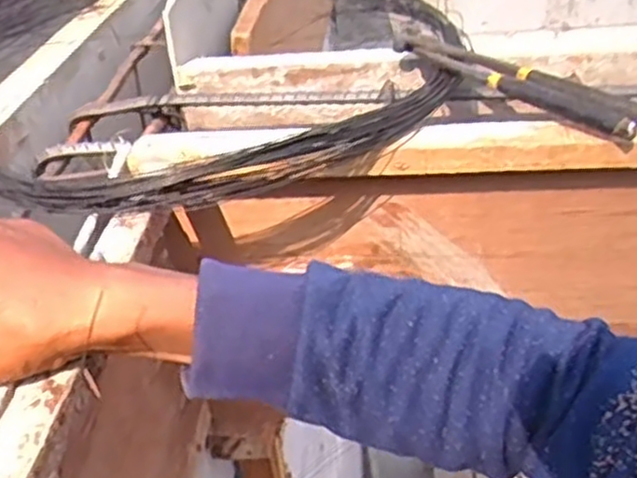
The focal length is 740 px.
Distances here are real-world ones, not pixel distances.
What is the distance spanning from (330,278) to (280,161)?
0.439 ft

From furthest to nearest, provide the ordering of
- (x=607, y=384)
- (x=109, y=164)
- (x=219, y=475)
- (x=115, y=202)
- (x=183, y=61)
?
(x=219, y=475) → (x=183, y=61) → (x=109, y=164) → (x=115, y=202) → (x=607, y=384)

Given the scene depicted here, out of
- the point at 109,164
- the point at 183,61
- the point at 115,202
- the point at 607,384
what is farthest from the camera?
the point at 183,61

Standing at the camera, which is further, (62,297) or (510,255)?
(510,255)

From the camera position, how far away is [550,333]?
1.102 feet

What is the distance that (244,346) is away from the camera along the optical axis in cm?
33.9

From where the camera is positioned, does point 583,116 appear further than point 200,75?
No

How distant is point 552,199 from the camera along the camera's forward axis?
0.528 metres

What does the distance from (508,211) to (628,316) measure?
0.150m

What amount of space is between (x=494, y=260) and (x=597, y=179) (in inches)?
3.92

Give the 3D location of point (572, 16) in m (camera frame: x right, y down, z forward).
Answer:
(0.633, -0.556, 1.828)

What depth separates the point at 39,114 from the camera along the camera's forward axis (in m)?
0.611

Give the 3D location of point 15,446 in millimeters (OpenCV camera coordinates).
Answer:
(-131, 90, 328)

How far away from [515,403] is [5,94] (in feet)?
1.519

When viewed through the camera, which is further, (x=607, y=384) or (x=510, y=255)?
(x=510, y=255)

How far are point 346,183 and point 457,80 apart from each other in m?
0.110

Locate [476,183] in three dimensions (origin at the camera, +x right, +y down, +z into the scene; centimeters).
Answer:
(11.2, -3.9, 52.2)

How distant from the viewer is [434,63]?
22.11 inches

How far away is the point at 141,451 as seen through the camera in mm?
512

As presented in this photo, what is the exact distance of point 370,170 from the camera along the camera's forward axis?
0.505 m

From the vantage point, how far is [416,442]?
0.349 meters

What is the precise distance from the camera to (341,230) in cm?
56.9

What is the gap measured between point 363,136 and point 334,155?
22 mm
